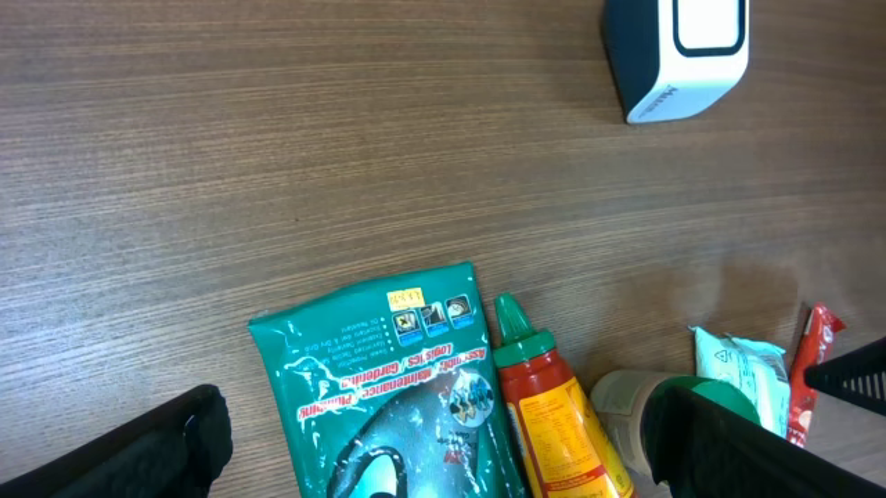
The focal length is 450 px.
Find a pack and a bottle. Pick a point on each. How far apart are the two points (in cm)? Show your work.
Pack: at (377, 357), depth ≈ 26.2 cm
Bottle: at (571, 457), depth ≈ 25.4 cm
Gap across the image ≈ 12.4 cm
Depth gap = 26.2 − 25.4 = 0.8 cm
Straight-line distance = √(gap across the image² + depth gap²) = √(12.4² + 0.8²) = 12.4 cm
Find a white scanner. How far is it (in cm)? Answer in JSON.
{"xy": [674, 39], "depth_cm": 31.7}
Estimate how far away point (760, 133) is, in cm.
42.0
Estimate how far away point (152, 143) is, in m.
0.268
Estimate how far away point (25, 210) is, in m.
0.244
